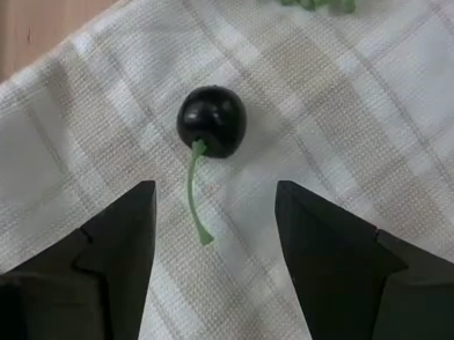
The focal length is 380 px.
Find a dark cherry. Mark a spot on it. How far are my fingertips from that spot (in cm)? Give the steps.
Where the fingertips would meet: pixel (223, 200), depth ≈ 11.0 cm
Dark cherry: pixel (211, 117), depth ≈ 12.5 cm
Ahead = object depth - fingertip depth = 12.5 - 11.0 = 1.5 cm
Right of the fingertips ≈ -0.3 cm
Down from the fingertips ≈ -2.5 cm
Distance = √(ahead² + right² + down²) = √(1.5² + (-0.3)² + (-2.5)²) = 2.9 cm
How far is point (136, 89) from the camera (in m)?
0.14
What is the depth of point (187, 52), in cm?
14.8
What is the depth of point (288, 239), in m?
0.10
